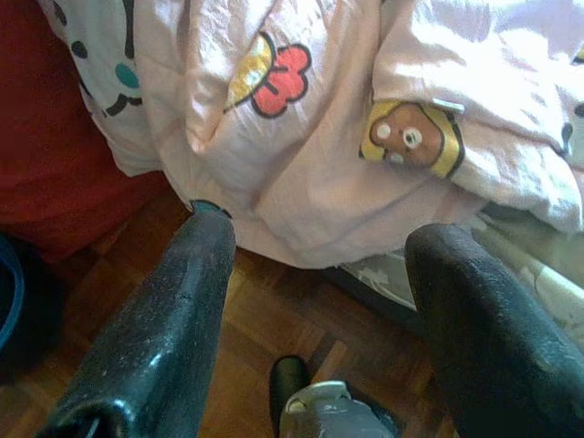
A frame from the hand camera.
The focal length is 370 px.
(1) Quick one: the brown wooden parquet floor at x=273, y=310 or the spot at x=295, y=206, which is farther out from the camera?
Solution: The brown wooden parquet floor at x=273, y=310, by depth.
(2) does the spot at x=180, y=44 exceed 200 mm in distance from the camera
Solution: yes
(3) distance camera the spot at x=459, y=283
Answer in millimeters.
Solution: 73 mm or so.
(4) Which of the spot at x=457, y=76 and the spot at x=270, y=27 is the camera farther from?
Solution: The spot at x=270, y=27, by depth.
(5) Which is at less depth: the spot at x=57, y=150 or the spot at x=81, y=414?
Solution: Should be the spot at x=81, y=414.
